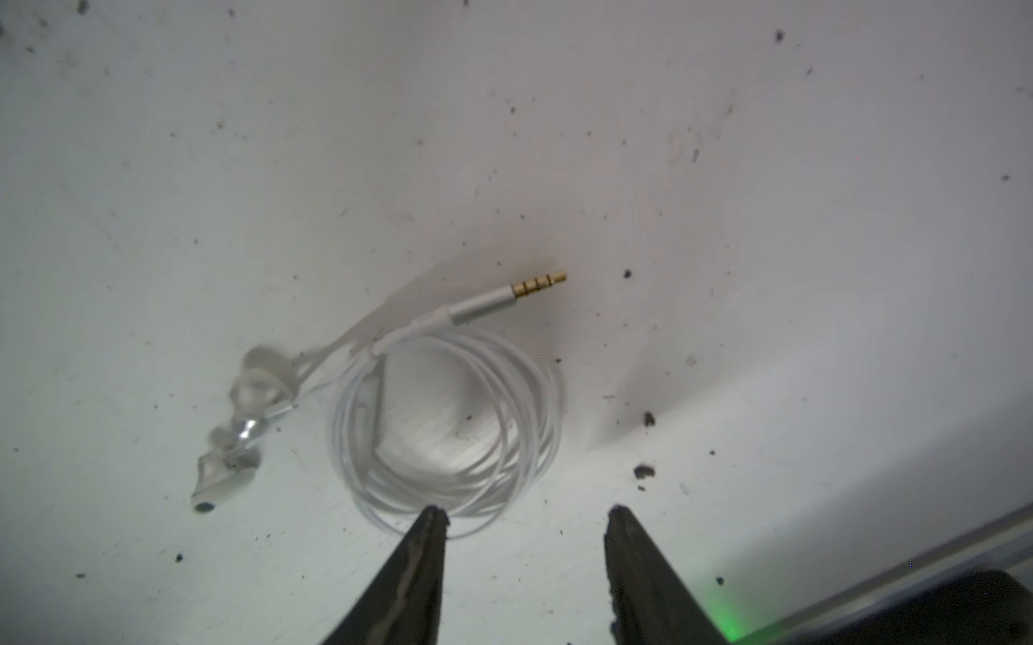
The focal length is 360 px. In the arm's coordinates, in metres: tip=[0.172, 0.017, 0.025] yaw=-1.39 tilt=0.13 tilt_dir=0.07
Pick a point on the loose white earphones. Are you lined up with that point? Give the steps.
Loose white earphones: at (367, 402)
Going straight down, the gripper lands at: (521, 467)
Offset right in the picture ~ -0.046 m
Offset up in the picture ~ 0.022 m
Picture right, in the arm's axes = (cos(yaw), sin(yaw)) = (cos(-1.39), sin(-1.39)) = (0.180, -0.984)
Picture up, in the arm's axes = (-sin(yaw), cos(yaw)) = (0.984, 0.180)
Move = offset right * picture right + offset up * picture up = -0.046 * (0.180, -0.984) + 0.022 * (0.984, 0.180) = (0.013, 0.049) m
New position = tip + move = (0.172, 0.017) + (0.013, 0.049) = (0.185, 0.066) m
Length of the move = sqrt(0.013**2 + 0.049**2) = 0.051 m
Lined up (within 0.02 m)? 0.051 >= 0.02, so no
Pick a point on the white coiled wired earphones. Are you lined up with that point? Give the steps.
White coiled wired earphones: at (447, 423)
Going straight down, the gripper lands at: (521, 467)
Offset right in the picture ~ -0.023 m
Offset up in the picture ~ 0.015 m
Picture right, in the arm's axes = (cos(yaw), sin(yaw)) = (cos(-1.39), sin(-1.39)) = (0.180, -0.984)
Picture up, in the arm's axes = (-sin(yaw), cos(yaw)) = (0.984, 0.180)
Move = offset right * picture right + offset up * picture up = -0.023 * (0.180, -0.984) + 0.015 * (0.984, 0.180) = (0.011, 0.025) m
New position = tip + move = (0.172, 0.017) + (0.011, 0.025) = (0.183, 0.042) m
Length of the move = sqrt(0.011**2 + 0.025**2) = 0.027 m
Lined up (within 0.02 m)? 0.027 >= 0.02, so no
